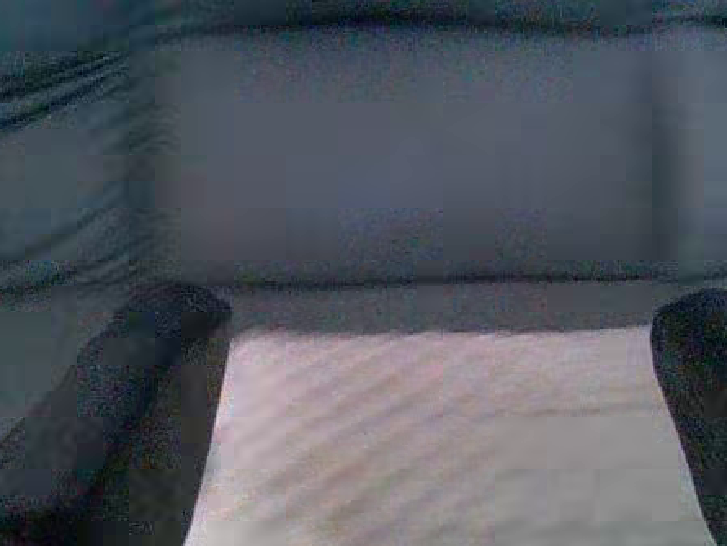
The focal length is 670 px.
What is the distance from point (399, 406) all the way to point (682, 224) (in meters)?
0.445

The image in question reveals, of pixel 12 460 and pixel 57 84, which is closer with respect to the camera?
pixel 12 460

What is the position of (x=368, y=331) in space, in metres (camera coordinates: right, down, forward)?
(0.004, 0.045, 0.512)

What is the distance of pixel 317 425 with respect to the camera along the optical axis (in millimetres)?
331

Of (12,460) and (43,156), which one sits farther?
(43,156)

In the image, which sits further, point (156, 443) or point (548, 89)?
point (548, 89)

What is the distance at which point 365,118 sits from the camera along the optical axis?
0.585 metres

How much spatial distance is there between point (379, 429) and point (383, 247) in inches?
10.89

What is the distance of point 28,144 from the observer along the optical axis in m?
0.543

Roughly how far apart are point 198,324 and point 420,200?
0.511 metres

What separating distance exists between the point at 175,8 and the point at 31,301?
0.903 ft

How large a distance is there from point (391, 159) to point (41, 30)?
0.977 feet

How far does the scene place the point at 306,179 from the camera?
0.578m

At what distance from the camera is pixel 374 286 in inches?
23.20

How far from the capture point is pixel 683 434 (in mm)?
90

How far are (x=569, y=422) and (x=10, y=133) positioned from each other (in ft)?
1.563

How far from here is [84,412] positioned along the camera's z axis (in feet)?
0.219

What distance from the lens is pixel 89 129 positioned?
22.23 inches

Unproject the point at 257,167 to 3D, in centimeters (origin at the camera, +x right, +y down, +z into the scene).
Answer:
(-9.1, -9.1, 57.7)

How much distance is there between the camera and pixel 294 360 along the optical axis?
0.378 metres

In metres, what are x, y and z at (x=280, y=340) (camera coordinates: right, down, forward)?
(-0.049, 0.041, 0.397)
